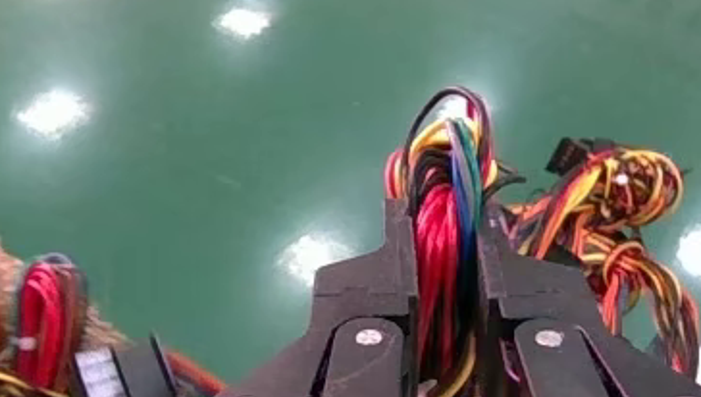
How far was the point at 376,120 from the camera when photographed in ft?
6.98

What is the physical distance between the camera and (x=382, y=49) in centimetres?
239.6

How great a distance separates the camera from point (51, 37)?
2105mm

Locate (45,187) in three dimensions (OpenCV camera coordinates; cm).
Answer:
(-61.0, -2.0, 170.9)

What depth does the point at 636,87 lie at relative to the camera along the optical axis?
2.42 m

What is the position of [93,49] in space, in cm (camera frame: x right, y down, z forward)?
(-63.1, -36.6, 210.7)

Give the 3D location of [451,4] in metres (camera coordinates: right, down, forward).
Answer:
(0.324, -0.615, 2.685)

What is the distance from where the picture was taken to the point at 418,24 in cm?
254.5

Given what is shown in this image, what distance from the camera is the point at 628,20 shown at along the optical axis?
2796 mm

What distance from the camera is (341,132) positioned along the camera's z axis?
2.06 m

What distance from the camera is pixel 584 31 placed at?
2.70 meters

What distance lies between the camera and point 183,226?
1.70 meters
